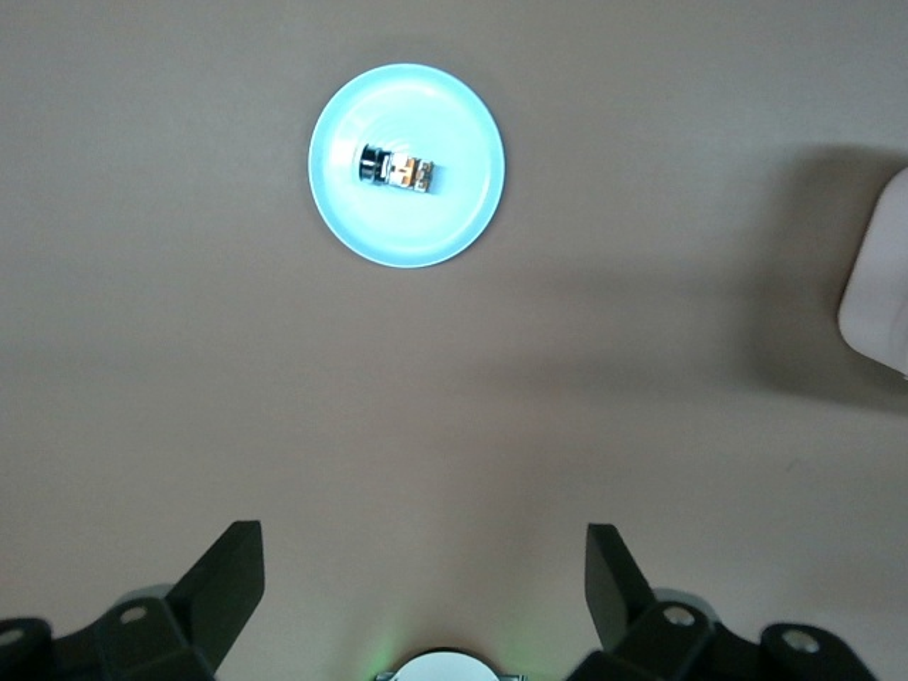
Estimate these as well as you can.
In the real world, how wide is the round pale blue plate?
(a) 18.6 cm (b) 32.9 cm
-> a
